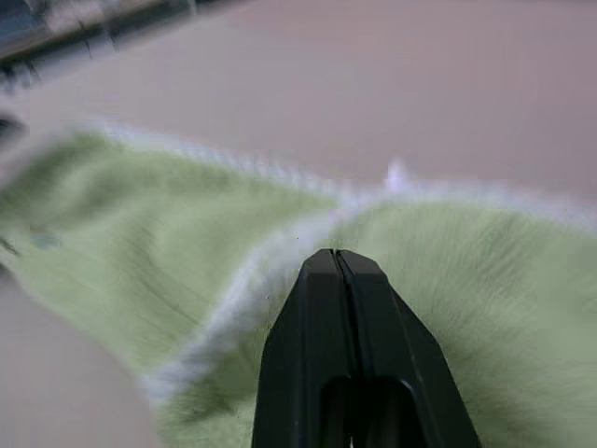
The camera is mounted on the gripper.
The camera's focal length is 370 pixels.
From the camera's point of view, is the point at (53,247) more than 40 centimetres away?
no
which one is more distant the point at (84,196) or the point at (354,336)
It would be the point at (84,196).
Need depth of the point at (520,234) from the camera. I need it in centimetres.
It's 10.3 centimetres away.
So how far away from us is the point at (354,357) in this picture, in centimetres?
It's 6.2 centimetres away.
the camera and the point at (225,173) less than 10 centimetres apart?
no
